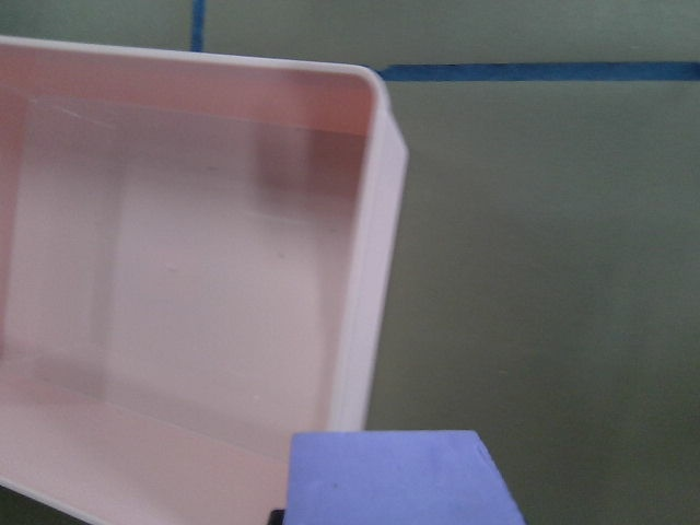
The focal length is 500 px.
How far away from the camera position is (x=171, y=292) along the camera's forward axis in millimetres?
359

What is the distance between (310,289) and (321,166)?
3.10 inches

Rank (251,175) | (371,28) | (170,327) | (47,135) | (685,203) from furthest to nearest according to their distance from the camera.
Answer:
(47,135) → (170,327) → (251,175) → (371,28) → (685,203)

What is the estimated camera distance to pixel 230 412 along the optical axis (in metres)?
0.347

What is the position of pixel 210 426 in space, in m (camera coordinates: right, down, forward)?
(-0.098, 0.116, 0.352)

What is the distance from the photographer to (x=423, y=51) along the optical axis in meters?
0.302

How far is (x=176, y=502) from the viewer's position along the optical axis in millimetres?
279

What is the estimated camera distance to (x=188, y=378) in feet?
1.170

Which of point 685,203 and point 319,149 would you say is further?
point 319,149

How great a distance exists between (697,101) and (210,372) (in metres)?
0.336

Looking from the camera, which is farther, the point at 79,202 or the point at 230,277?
the point at 79,202

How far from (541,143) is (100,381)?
349 millimetres

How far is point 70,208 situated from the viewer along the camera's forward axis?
383 millimetres

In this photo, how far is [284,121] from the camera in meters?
0.319

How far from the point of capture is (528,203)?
0.290m

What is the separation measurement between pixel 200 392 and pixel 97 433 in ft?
0.229

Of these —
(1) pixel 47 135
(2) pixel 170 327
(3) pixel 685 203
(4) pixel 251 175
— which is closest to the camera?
(3) pixel 685 203

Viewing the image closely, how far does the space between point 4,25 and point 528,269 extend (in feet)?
1.413

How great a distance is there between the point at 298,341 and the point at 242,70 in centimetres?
17.1

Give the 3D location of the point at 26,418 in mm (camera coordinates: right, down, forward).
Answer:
(-217, 106, 338)

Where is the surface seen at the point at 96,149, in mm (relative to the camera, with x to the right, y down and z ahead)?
(-187, -82, 372)

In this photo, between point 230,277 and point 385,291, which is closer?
point 385,291

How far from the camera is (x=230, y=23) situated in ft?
1.109
